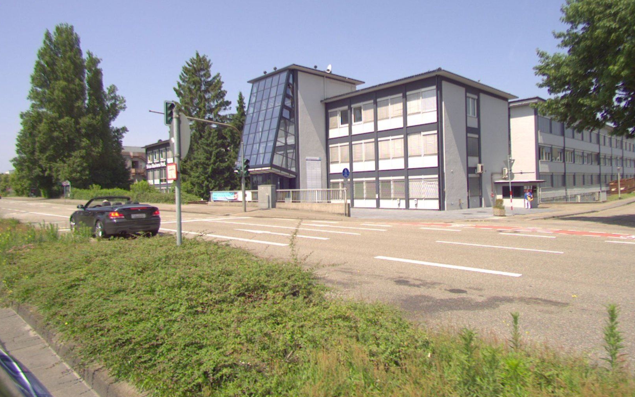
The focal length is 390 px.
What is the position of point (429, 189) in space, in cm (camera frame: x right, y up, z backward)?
(928, 71, -3182)

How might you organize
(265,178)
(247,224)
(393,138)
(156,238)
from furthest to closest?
(265,178), (393,138), (247,224), (156,238)

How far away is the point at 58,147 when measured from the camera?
73.4m

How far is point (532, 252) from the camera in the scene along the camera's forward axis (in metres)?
9.23

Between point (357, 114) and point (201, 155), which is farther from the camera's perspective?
point (201, 155)

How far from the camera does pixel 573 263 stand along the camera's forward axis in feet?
25.2

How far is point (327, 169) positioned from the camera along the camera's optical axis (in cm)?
4029

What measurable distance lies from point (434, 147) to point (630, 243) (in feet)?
69.7

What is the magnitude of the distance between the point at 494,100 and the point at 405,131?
11275 millimetres

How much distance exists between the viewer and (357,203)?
37.7 meters

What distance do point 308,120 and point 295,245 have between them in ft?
96.3

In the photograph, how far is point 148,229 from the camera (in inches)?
493

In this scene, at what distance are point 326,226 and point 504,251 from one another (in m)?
8.50

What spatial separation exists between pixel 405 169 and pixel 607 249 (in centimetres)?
2392

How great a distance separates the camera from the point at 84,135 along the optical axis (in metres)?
74.5

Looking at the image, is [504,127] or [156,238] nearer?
[156,238]

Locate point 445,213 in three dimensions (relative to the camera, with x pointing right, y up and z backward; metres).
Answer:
(9.77, -1.09, -29.33)

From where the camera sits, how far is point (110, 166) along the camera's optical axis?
261ft

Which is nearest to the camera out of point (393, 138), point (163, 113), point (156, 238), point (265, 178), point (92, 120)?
point (156, 238)

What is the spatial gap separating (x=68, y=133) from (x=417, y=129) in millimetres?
67442

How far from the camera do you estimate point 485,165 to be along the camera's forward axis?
35957 mm

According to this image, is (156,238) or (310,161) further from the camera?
(310,161)

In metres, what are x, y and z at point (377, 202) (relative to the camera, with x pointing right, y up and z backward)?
(5.58, -0.30, -35.84)
